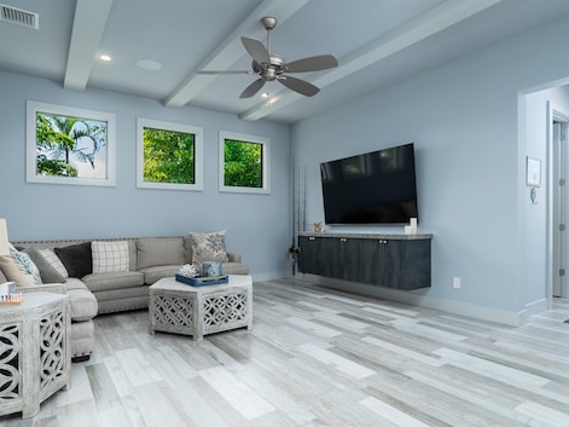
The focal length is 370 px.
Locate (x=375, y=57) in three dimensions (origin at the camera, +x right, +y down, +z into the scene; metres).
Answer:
(0.96, -1.64, 3.93)

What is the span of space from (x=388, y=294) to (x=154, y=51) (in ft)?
13.4

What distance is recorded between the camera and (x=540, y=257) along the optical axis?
4116 millimetres

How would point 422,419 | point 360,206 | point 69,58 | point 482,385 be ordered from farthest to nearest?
point 360,206 > point 69,58 > point 482,385 > point 422,419

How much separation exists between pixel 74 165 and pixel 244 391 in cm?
428

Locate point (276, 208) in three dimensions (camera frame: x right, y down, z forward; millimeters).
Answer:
(-148, -78, 6788)

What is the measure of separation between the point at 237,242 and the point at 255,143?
71.8 inches

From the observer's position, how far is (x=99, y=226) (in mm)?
5119

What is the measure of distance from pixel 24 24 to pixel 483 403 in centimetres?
474

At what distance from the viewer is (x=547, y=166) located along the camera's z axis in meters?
4.22

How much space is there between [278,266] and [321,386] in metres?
4.51

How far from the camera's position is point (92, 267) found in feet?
14.7

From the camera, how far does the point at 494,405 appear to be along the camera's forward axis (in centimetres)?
199

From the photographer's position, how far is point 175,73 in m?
4.64

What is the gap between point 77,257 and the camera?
4.38m

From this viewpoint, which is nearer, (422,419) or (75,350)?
(422,419)

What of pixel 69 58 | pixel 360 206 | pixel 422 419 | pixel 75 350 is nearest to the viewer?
pixel 422 419

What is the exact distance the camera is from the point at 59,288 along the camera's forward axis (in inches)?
101

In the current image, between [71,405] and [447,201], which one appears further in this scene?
[447,201]

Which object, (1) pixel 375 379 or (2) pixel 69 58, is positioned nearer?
(1) pixel 375 379

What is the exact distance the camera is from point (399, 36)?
11.6ft

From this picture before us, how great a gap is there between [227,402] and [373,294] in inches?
138

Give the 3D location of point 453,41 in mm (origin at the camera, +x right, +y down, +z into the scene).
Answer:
(1733, -1746, 3800)
